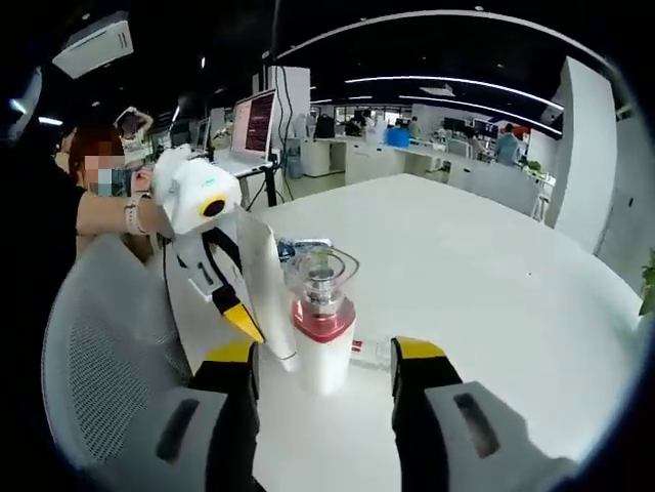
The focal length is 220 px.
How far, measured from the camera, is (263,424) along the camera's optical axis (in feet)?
0.513

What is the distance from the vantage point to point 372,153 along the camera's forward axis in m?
2.616

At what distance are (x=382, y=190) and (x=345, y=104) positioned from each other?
16.336 ft

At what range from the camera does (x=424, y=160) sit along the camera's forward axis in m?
3.085

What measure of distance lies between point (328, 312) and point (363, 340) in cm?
15.8

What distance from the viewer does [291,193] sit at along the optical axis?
2.949 m

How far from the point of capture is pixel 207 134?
1.171 meters

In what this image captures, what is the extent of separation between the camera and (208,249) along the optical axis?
19.9 centimetres

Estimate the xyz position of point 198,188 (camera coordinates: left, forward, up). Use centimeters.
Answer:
(10.3, 14.8, 4.6)

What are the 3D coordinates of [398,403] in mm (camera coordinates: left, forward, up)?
(-29, 66, -64)

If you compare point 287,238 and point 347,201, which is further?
point 347,201

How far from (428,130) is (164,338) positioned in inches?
218.87

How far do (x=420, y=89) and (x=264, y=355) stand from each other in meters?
5.755

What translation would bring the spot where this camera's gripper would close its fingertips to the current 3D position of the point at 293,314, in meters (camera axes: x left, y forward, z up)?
(0.034, 0.014, 0.008)

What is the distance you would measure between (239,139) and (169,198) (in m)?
0.669

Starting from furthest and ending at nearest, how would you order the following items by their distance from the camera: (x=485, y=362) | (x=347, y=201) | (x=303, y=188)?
(x=303, y=188) > (x=347, y=201) > (x=485, y=362)

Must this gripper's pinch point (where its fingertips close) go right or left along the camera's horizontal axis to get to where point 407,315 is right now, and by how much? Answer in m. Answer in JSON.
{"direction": "right", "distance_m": 0.108}

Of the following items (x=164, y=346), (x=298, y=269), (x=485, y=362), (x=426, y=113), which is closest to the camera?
(x=298, y=269)

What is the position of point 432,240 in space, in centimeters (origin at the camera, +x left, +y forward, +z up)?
(-25.3, 46.9, 1.2)

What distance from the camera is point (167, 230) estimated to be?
194 mm

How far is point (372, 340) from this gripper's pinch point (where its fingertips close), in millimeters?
150

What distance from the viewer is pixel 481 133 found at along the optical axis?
305.4 cm

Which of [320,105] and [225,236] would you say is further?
[320,105]

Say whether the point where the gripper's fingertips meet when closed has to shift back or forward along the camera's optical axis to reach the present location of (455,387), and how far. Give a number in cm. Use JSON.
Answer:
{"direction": "back", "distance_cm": 7.2}

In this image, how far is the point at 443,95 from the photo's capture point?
361.7 cm

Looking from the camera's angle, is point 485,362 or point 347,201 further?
point 347,201

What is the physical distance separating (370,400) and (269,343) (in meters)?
0.124
